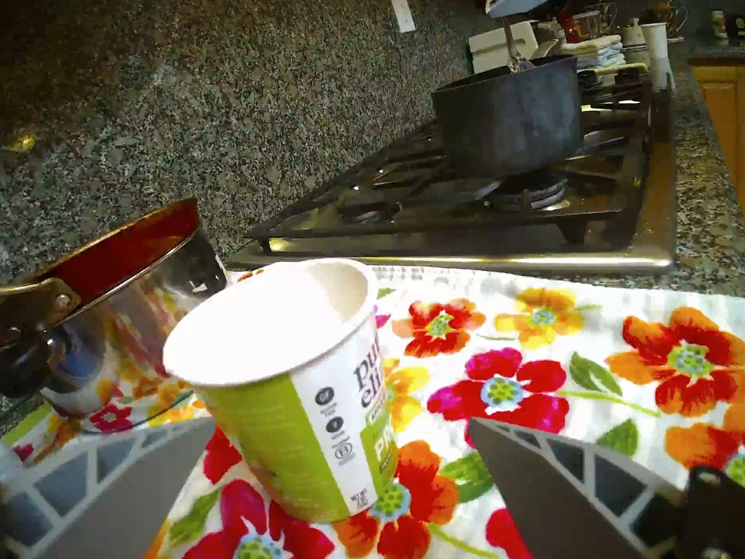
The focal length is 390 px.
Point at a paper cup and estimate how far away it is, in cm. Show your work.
Pixel: (313, 323)
Edges: (264, 272), (293, 515)
Span in the image = sqrt((293 - 264)^2 + (515 - 272)^2) = 245 px
True span ≈ 11.1 cm
Distance from the camera = focal length * true span / span in the image = 390 * 11.1 / 245 = 17.7 cm
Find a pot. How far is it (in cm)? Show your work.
Pixel: (506, 124)
Edges: (442, 137), (580, 102)
Span in the image = sqrt((580 - 442)^2 + (137 - 102)^2) = 142 px
True span ≈ 13.3 cm
Distance from the camera = focal length * true span / span in the image = 390 * 13.3 / 142 = 36.5 cm
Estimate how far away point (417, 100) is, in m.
0.95
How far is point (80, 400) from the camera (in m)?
0.27
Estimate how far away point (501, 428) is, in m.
0.10
